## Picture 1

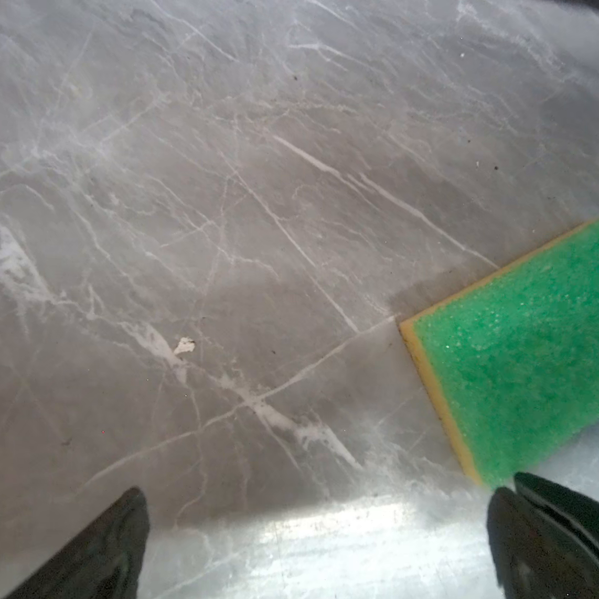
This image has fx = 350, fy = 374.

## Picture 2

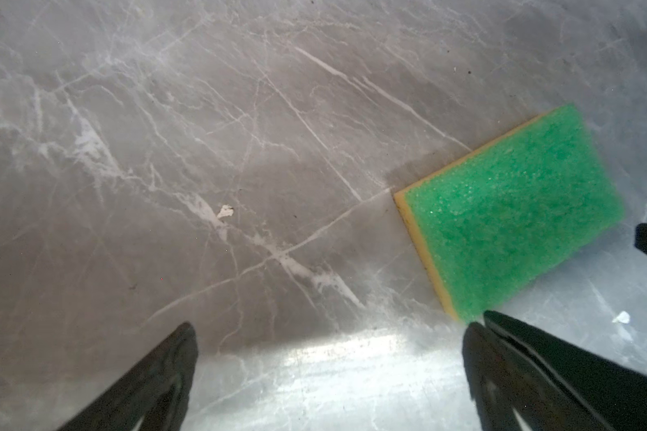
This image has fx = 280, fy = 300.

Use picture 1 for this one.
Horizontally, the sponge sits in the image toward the right.
